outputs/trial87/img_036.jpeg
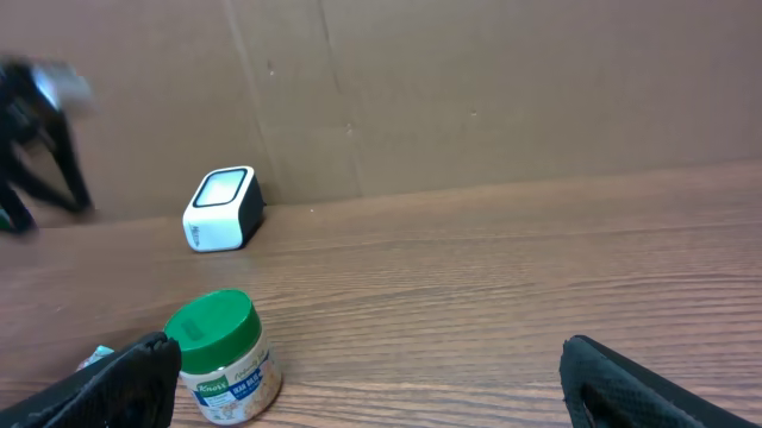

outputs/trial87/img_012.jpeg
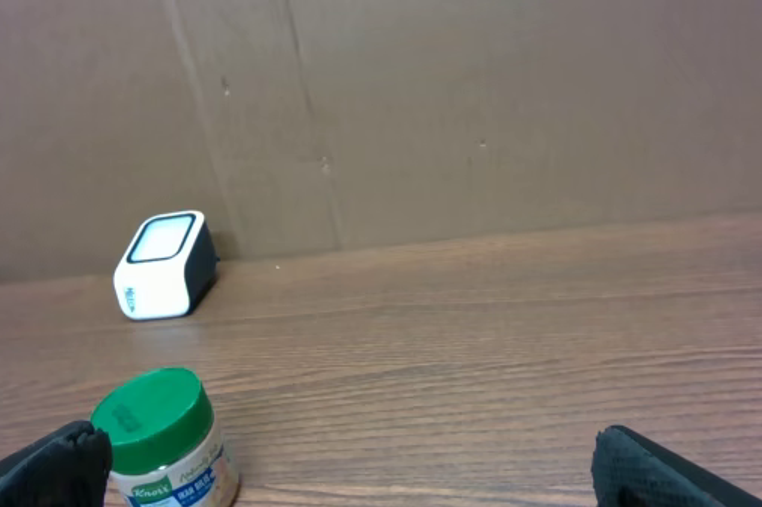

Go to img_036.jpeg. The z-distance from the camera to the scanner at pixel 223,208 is 0.552 metres.
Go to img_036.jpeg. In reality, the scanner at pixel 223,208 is 0.122 metres wide.
